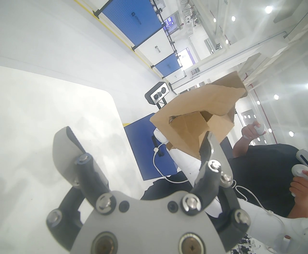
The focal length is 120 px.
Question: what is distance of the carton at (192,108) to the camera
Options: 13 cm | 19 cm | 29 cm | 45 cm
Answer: 13 cm

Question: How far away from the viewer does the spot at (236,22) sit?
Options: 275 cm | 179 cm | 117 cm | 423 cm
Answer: 423 cm

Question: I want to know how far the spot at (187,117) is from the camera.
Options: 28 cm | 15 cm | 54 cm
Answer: 15 cm

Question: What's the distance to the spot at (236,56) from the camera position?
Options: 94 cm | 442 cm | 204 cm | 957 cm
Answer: 442 cm

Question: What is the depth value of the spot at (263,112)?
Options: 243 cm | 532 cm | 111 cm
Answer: 532 cm

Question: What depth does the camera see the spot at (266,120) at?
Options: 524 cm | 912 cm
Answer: 524 cm

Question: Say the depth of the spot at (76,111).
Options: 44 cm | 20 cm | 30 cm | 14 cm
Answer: 44 cm

